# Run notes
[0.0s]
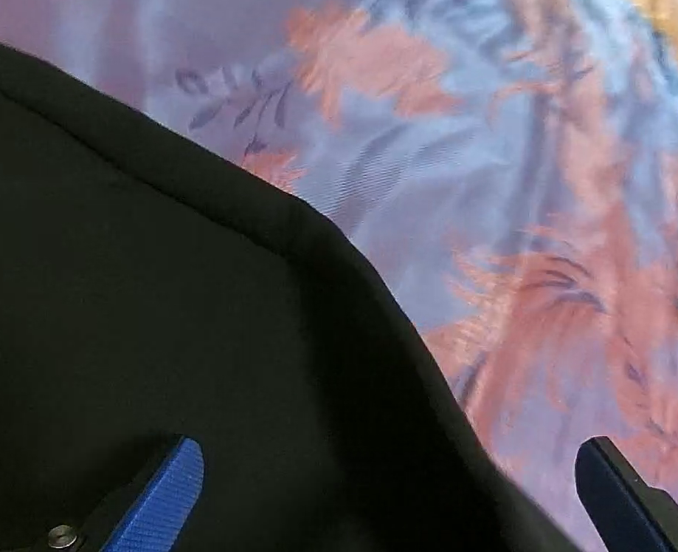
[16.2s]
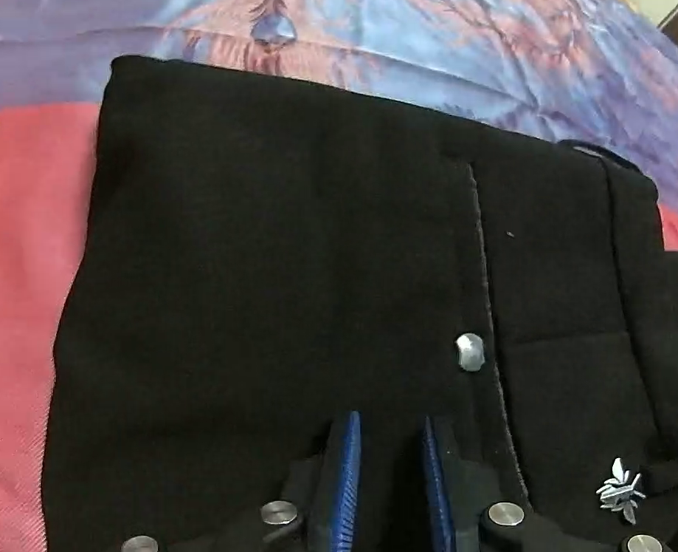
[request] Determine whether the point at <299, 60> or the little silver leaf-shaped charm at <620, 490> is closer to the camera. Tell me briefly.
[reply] The closer one is the little silver leaf-shaped charm at <620, 490>.
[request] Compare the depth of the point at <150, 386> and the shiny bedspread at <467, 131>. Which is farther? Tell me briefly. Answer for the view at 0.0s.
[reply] the shiny bedspread at <467, 131>
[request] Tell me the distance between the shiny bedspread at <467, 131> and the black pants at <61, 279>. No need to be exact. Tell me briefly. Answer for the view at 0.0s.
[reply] 17 cm
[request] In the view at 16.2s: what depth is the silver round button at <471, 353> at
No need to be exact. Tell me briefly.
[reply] 15 cm.
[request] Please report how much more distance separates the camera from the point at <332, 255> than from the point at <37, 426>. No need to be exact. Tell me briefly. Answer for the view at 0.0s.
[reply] Depth difference is 4 cm.
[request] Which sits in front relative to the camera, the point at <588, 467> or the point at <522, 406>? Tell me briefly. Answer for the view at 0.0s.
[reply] The point at <588, 467> is closest.
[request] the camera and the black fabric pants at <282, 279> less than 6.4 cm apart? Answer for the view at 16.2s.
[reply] No.
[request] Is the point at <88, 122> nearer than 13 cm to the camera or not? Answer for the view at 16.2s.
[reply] No.
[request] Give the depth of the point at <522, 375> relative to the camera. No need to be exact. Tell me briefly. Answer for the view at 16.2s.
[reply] The camera is 15 cm from the point at <522, 375>.
